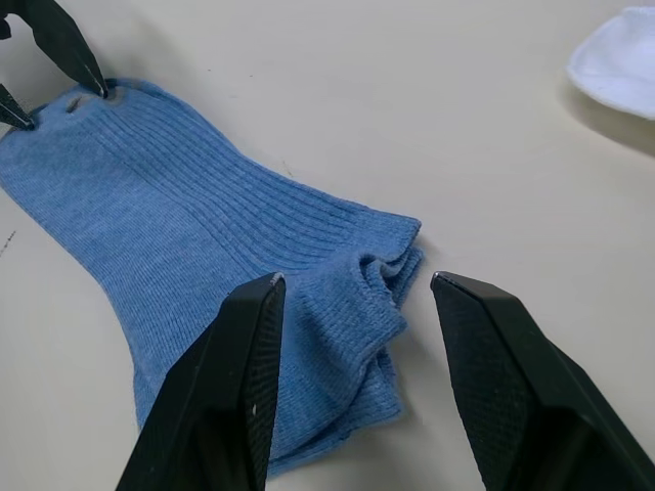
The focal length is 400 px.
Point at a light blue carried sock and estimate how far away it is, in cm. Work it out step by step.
Location: (171, 217)
Endpoints: (136, 400), (257, 164)
Span in the image = sqrt((257 - 136)^2 + (400 - 164)^2) = 265 px
Real span ≈ 9.5 cm
Depth = focal length * real span / span in the image = 400 * 9.5 / 265 = 14.3 cm
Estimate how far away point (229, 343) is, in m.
0.07
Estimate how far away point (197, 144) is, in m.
0.17
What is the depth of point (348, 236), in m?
0.14
